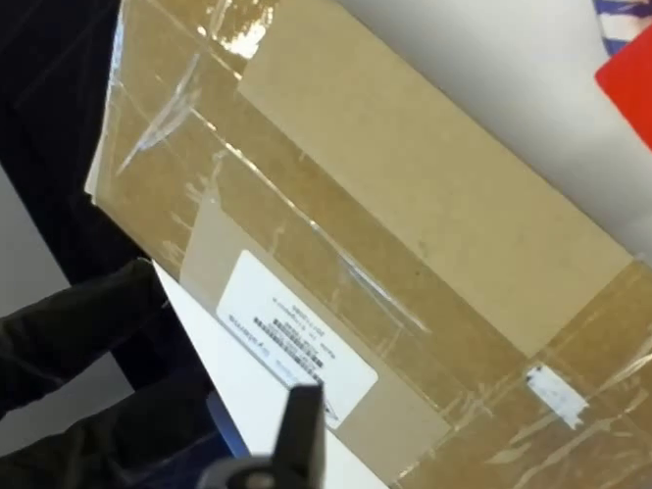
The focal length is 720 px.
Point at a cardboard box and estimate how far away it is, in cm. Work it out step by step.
Location: (411, 277)
Opposite edges: (116, 41), (638, 481)
Size in the image = sqrt((638 - 116)**2 + (481 - 41)**2) = 683 px
Physical size ~ 24.6 cm
Depth = focal length * physical size / size in the image = 720 * 24.6 / 683 = 25.9 cm
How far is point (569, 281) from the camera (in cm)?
22.4
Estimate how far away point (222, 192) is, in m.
0.28
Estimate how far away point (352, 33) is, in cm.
22.7
